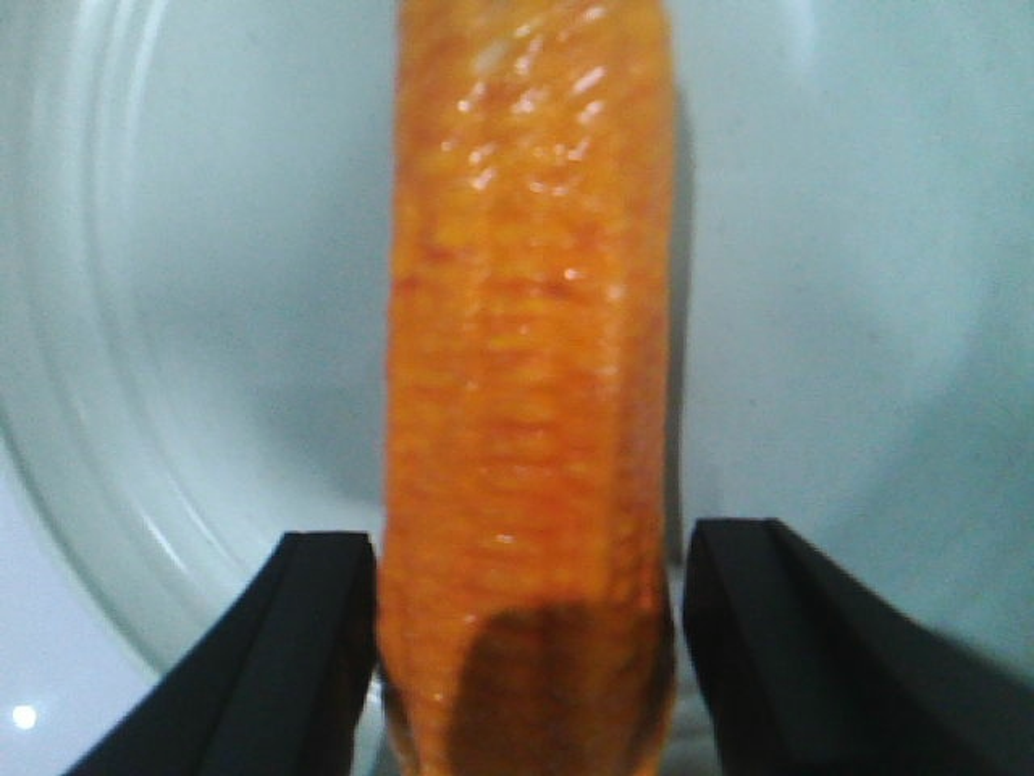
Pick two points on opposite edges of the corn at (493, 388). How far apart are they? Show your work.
True span ≈ 3.6 cm
Endpoints: (388, 388), (666, 388)
Apparent span = 666 - 388 = 278 px
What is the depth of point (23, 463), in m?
0.14
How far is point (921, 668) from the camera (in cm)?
7.5
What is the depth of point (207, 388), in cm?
15.2
